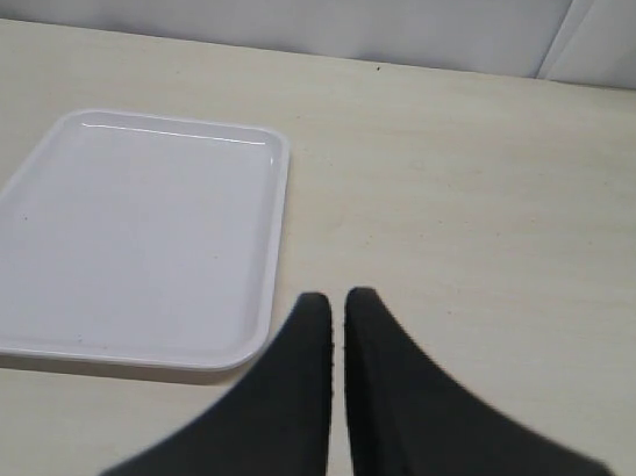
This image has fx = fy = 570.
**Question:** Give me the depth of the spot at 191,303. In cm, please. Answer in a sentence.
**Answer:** The estimated depth of the spot at 191,303 from the camera is 35.0 cm.

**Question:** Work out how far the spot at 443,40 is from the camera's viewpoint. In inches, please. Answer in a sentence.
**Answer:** Looking through the camera, the spot at 443,40 is about 25.3 in away.

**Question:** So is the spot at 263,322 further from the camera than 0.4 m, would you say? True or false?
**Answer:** false

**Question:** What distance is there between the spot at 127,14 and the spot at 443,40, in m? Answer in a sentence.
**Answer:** The direct distance between the spot at 127,14 and the spot at 443,40 works out to 0.363 m.

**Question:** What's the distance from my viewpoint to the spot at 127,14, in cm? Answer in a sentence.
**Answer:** The distance between the lens and the spot at 127,14 is 64.4 cm.

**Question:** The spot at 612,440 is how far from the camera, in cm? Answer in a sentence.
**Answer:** The z-distance from the camera to the spot at 612,440 is 31.4 cm.

